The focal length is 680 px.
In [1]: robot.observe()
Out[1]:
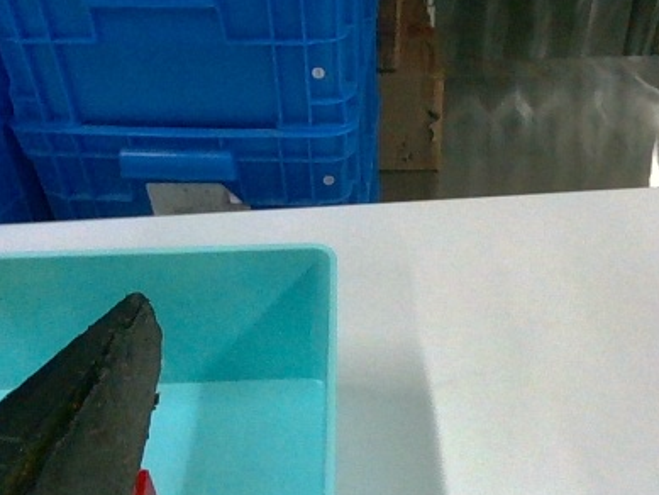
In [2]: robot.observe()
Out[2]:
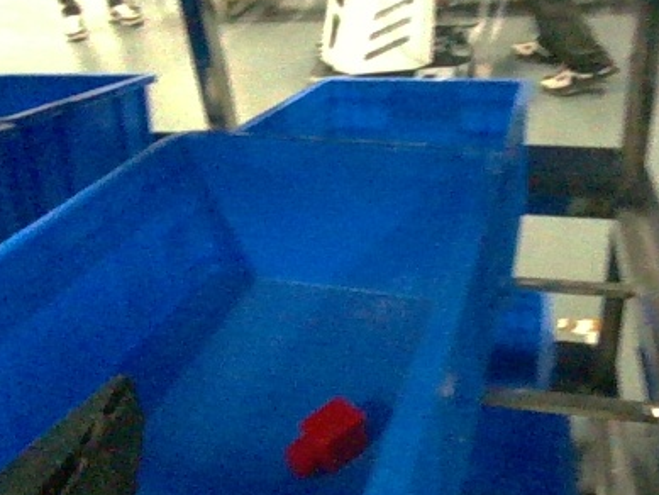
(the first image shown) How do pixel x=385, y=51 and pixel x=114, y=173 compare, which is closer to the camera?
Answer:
Pixel x=114, y=173
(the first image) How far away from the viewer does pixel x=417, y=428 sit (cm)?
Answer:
About 40 centimeters
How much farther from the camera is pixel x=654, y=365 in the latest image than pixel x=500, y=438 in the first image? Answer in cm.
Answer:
21 centimeters
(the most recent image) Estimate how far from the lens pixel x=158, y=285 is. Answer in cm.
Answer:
About 66 centimeters
